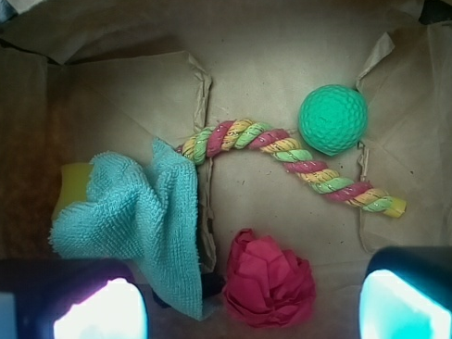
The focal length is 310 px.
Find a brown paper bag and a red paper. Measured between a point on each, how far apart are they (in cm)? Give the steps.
Brown paper bag: at (275, 26), depth: about 19.5 cm
Red paper: at (270, 290), depth: about 18.0 cm
Offset across the image: about 16.4 cm
Depth offset = 19.5 - 18.0 = 1.5 cm
Straight-line distance = sqrt(offset across the image^2 + depth offset^2) = sqrt(16.4^2 + 1.5^2) = 16.5 cm
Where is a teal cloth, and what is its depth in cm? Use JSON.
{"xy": [141, 215], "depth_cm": 14.6}
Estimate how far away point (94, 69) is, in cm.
19.9
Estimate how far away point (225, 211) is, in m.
0.20
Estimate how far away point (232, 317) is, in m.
0.20
